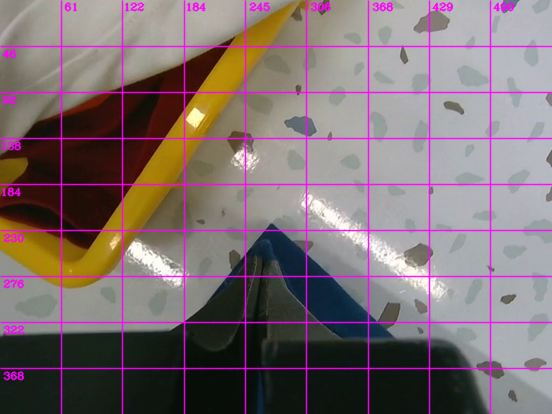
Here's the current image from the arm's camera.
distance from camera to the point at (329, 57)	21 centimeters
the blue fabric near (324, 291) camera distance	20 centimeters
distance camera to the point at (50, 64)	13 centimeters
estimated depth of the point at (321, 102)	21 centimeters
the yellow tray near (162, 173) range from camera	15 centimeters
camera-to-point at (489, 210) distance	21 centimeters
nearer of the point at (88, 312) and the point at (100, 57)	the point at (100, 57)
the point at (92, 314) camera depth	21 centimeters
